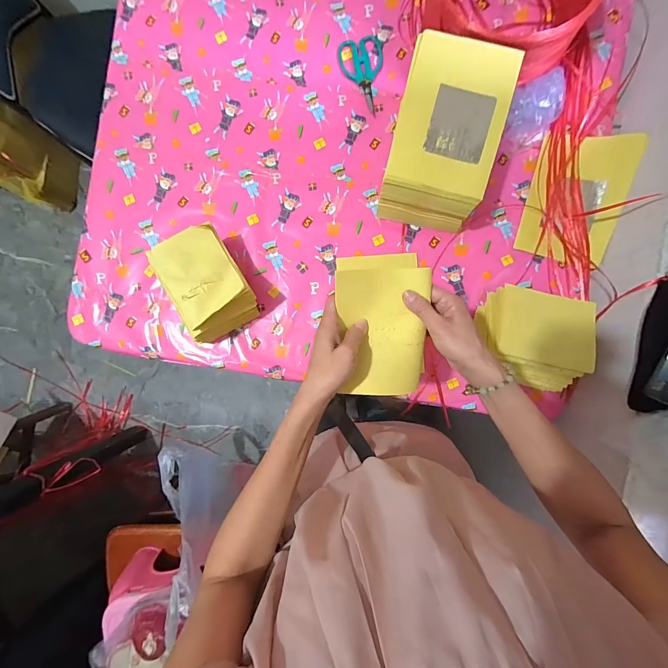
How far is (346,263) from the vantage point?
63.8 centimetres

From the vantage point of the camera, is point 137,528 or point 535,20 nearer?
point 535,20

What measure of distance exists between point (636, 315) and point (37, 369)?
6.326ft

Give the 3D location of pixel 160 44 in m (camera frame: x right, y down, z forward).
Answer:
(-0.339, -0.564, 0.638)

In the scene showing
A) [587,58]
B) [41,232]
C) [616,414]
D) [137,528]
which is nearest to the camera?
[616,414]

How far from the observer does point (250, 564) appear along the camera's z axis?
34.4 centimetres

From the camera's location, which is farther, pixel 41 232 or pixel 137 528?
pixel 41 232

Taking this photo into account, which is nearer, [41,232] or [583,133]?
[583,133]

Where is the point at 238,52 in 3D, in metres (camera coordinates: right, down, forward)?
(-0.188, -0.552, 0.643)

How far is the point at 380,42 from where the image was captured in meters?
0.64

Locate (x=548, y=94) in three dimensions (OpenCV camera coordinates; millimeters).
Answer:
(370, -413, 566)

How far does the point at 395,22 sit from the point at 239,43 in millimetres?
308

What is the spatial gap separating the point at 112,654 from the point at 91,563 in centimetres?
54.5

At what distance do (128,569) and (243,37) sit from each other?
1.30 metres

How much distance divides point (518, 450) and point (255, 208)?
590mm

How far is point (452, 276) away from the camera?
635 millimetres

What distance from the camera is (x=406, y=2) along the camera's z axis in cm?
62.9

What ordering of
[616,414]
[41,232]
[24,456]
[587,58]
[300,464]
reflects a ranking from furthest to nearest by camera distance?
[41,232] → [24,456] → [587,58] → [616,414] → [300,464]

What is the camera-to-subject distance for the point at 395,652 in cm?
17.4

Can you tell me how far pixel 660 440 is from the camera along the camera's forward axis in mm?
464

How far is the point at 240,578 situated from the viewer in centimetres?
33.3

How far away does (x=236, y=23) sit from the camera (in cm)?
64.0

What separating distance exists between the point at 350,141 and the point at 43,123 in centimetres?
102.9
